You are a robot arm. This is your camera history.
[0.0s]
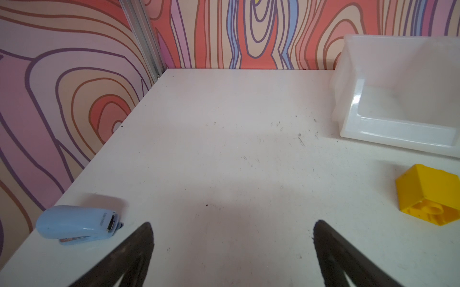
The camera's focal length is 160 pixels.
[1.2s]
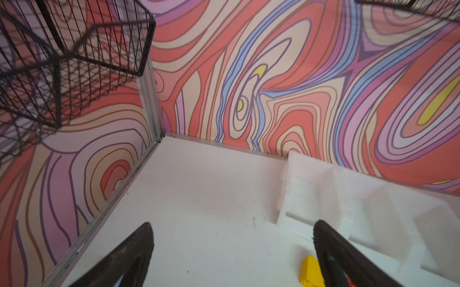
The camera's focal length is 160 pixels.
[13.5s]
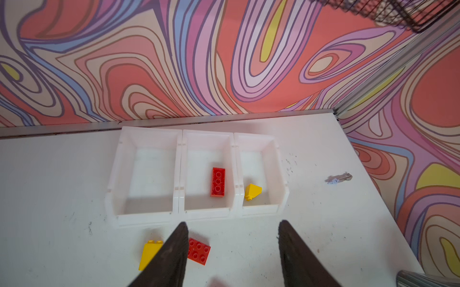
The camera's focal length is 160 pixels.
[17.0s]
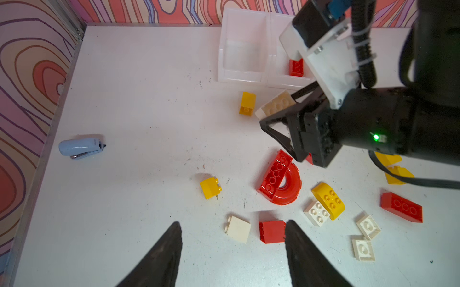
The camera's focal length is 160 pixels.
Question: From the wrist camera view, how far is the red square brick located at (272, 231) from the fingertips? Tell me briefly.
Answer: 21.8 cm from the fingertips.

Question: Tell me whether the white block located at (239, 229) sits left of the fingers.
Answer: No

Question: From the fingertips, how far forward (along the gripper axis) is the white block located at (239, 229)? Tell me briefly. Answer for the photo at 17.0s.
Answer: Around 12.9 cm forward.

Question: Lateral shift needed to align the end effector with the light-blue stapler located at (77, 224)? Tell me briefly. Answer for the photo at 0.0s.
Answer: Should be 14.2 cm left.

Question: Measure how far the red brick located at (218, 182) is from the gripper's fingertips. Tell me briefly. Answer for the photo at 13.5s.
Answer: About 30.4 cm from the red brick located at (218, 182).

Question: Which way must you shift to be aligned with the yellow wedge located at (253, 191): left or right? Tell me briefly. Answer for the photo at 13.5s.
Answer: right

